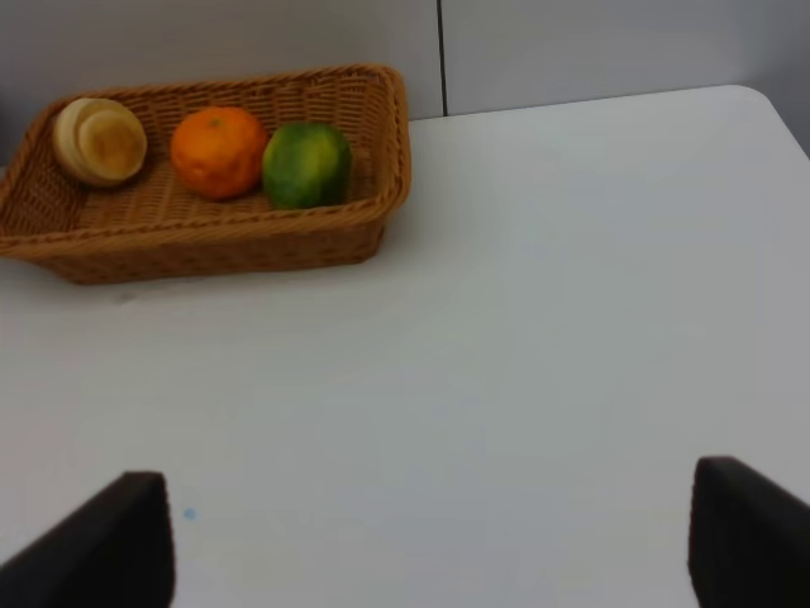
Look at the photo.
Relative to the jaws, the side-to-side position of the green fruit near <308, 155> is 71mm left.
Relative to the jaws, the side-to-side position of the tan basket near <147, 228> is 172mm left.
Along the gripper's pointing direction, the green fruit near <308, 155> lies ahead of the fingertips by 441mm.
